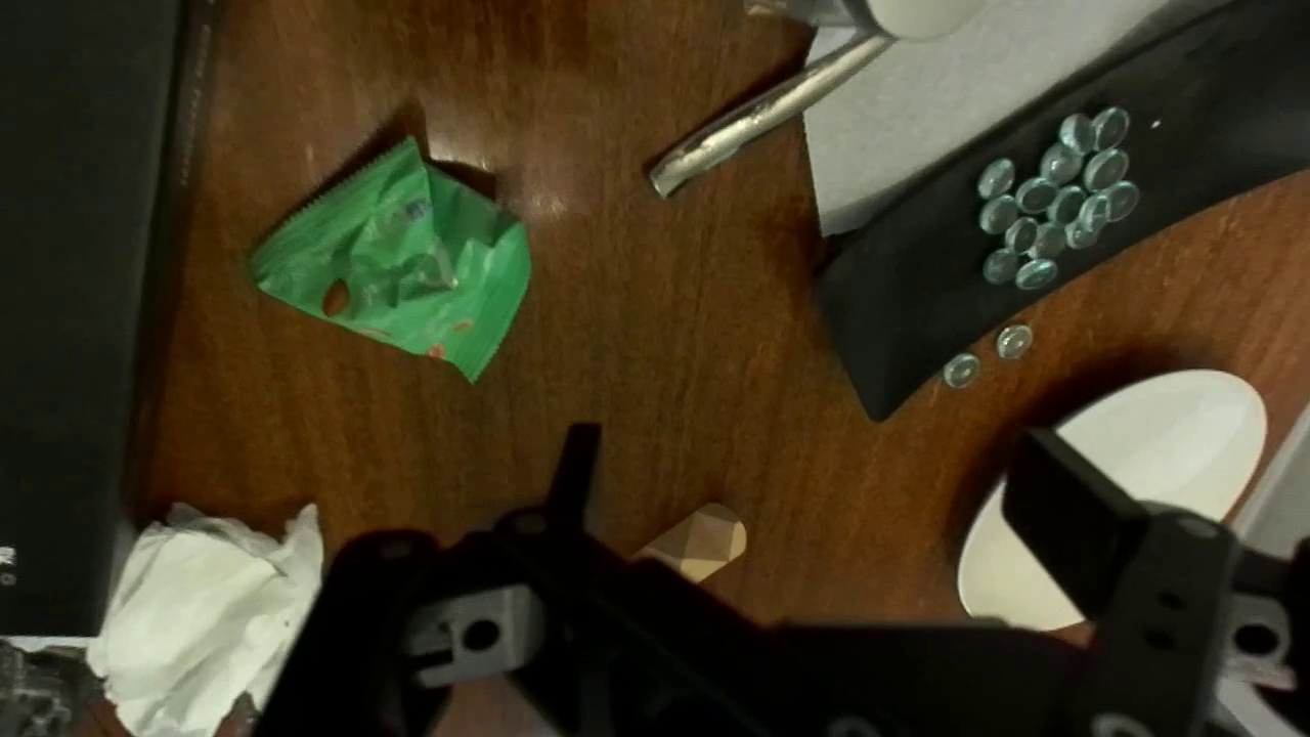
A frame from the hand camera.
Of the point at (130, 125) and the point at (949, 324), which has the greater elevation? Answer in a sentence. Of the point at (130, 125) and the point at (949, 324), the point at (130, 125) is higher.
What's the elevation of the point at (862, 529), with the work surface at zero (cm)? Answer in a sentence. The point at (862, 529) is 0.0 cm above the work surface.
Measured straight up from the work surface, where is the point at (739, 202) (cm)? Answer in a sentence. Measured up from the work surface, the point at (739, 202) is at 0.0 cm.
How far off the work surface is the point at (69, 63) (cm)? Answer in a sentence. Relative to the work surface, the height of the point at (69, 63) is 6.5 cm.
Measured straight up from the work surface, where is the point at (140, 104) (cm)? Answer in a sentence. Relative to the work surface, the height of the point at (140, 104) is 6.5 cm.
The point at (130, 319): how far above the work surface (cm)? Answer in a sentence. Relative to the work surface, the height of the point at (130, 319) is 6.6 cm.
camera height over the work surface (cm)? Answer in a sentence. The lens's height over the work surface is 29.0 cm.
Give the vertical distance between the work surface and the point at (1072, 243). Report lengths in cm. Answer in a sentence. Relative to the work surface, the height of the point at (1072, 243) is 1.6 cm.
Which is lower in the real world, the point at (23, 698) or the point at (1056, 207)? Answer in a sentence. Of the point at (23, 698) and the point at (1056, 207), the point at (1056, 207) is lower.
